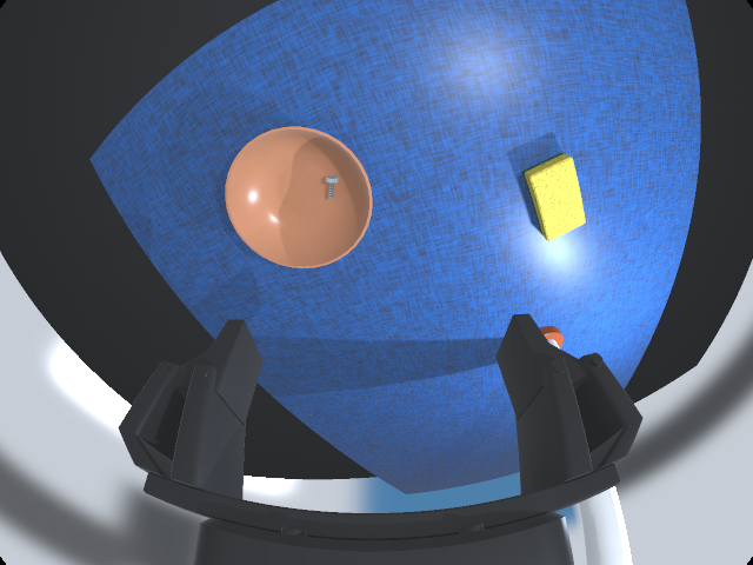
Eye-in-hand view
Tell me which way, left or right, the TCP should go for the sponge.

Right.

Compute the lateral displacement of the bolt from the center of the fingertips.

Left 0.051 metres.

How far forward, along the gripper's axis, is the bolt from the tips of the jaws?

0.258 metres.

how far ahead of the gripper tips is the sponge along its axis

0.247 metres.

tool tip to the bowl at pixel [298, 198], distance please

0.292 metres.

How far is it, along the gripper's heading, from the fingertips to the spot at pixel [602, 147]?

0.272 metres.

How far in the gripper's pointing direction does the spot at pixel [302, 52] lie beyond the fingertips?

0.277 metres.

